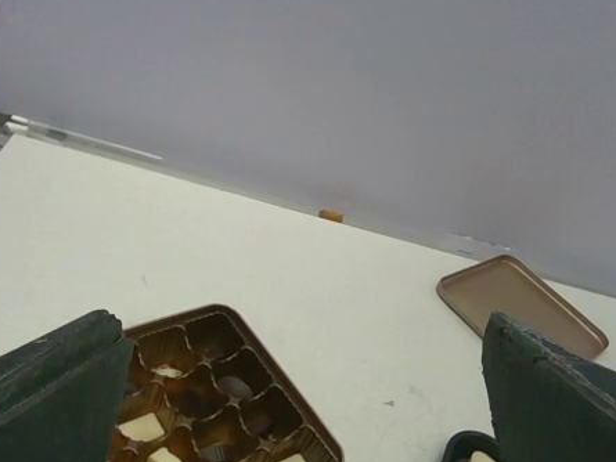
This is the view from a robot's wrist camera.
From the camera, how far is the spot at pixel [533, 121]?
29in
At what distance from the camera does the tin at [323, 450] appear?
18in
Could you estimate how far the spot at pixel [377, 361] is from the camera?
24in
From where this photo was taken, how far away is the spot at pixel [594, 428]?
3in
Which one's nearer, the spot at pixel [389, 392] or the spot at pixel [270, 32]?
The spot at pixel [389, 392]
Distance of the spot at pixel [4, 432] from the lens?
4in
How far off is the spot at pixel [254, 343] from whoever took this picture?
20in
